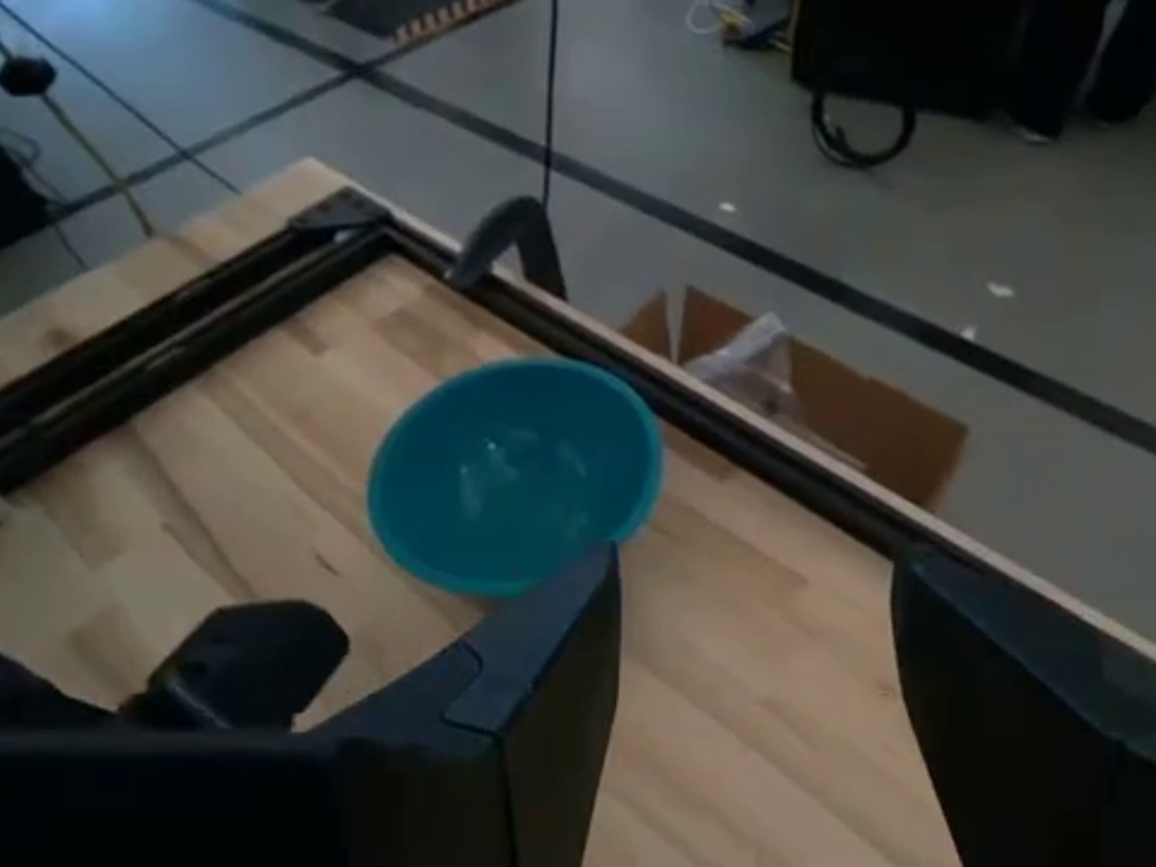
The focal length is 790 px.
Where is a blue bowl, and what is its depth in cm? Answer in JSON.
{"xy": [514, 480], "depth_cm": 46.0}
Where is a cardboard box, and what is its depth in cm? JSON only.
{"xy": [899, 437], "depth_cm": 69.6}
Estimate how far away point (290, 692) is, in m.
0.266
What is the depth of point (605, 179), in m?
2.266
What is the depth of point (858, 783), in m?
0.364
